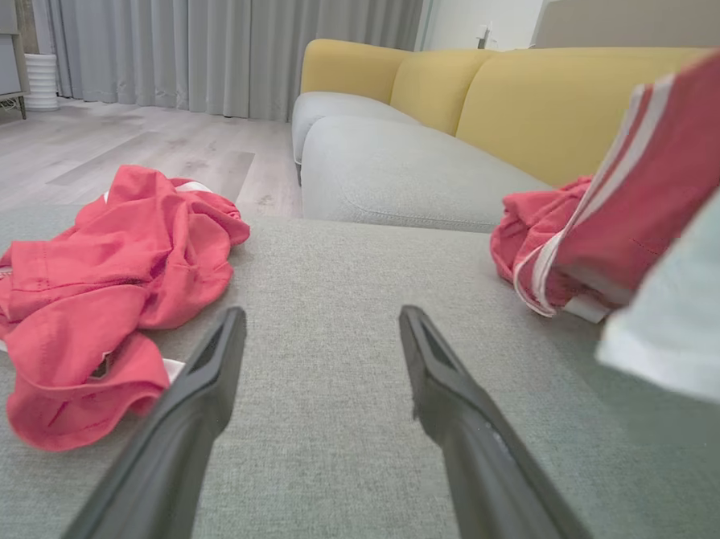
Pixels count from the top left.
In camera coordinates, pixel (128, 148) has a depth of 201 cm.
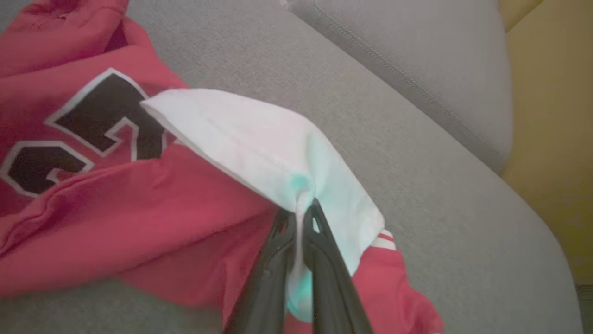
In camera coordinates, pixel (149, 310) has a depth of 12 cm.
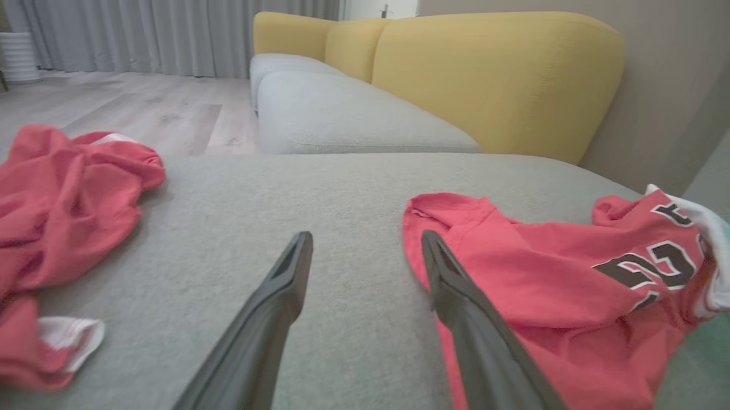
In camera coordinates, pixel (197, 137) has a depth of 146 cm.
